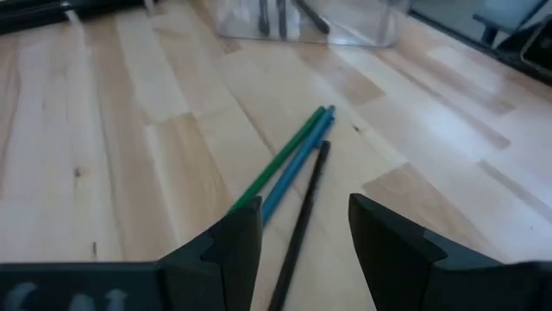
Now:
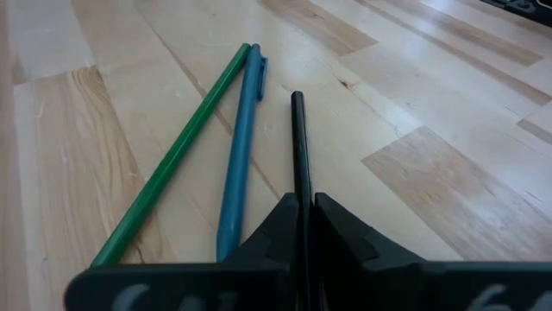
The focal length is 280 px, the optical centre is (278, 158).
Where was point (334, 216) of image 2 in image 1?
on the gripper
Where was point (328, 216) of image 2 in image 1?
on the gripper
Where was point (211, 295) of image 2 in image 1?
on the gripper
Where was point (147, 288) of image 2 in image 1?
on the gripper
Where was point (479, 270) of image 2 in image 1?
on the gripper
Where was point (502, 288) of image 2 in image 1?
on the gripper
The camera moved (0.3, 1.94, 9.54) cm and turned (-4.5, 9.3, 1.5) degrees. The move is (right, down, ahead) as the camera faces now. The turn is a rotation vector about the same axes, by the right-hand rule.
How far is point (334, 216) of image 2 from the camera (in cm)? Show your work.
Same point in image 1: it moves with the camera, so can't triangulate
Depth ≈ 8.3 cm
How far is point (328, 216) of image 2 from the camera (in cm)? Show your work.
Same point in image 1: it moves with the camera, so can't triangulate
Depth ≈ 8.4 cm
